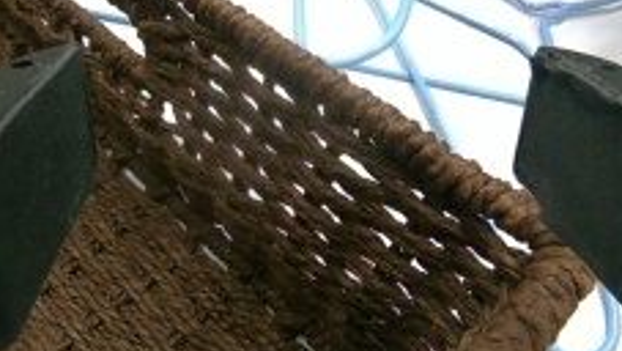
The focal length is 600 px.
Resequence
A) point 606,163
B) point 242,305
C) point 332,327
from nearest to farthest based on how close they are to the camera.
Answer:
point 606,163, point 332,327, point 242,305

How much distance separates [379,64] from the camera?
32.7cm

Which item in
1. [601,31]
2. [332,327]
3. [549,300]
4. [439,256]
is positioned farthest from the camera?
[601,31]

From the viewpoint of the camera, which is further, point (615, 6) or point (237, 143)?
point (615, 6)

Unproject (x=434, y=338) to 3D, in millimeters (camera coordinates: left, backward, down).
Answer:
(-32, -162, 43)

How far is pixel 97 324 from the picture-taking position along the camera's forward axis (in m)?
0.217

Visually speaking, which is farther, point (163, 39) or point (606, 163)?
point (163, 39)

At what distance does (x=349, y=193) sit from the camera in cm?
16.1

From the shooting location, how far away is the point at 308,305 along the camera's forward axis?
0.699 ft

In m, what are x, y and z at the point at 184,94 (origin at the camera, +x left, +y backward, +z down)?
(0.043, -0.200, -0.028)

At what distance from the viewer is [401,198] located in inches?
5.79

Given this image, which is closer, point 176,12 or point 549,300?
point 549,300

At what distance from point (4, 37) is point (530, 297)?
0.298 m

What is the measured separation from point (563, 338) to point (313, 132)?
14.4cm

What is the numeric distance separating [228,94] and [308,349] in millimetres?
101

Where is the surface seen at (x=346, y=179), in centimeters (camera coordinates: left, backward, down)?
(-0.9, -15.9, 0.1)

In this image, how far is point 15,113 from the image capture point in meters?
0.078

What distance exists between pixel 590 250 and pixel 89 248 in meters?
0.195

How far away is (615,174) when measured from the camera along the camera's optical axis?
0.086m

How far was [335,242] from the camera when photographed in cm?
17.5

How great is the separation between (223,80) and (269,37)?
30 millimetres

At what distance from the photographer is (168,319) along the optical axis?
22.2 cm

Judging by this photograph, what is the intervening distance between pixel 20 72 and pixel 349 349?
0.152 m
